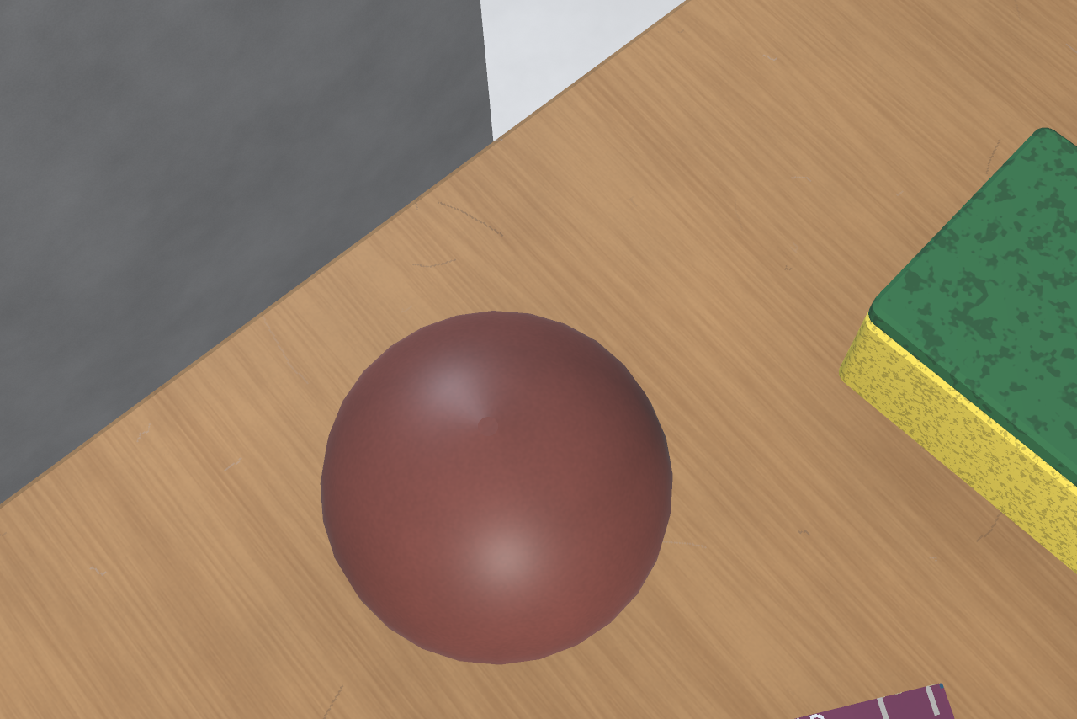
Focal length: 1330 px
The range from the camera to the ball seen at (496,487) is 0.22 m.
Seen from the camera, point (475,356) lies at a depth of 0.23 m.
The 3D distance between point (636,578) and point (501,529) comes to 0.03 m.
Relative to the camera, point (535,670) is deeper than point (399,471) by 0.05 m.
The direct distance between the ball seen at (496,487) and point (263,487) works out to 0.09 m.
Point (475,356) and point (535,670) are 0.08 m apart.
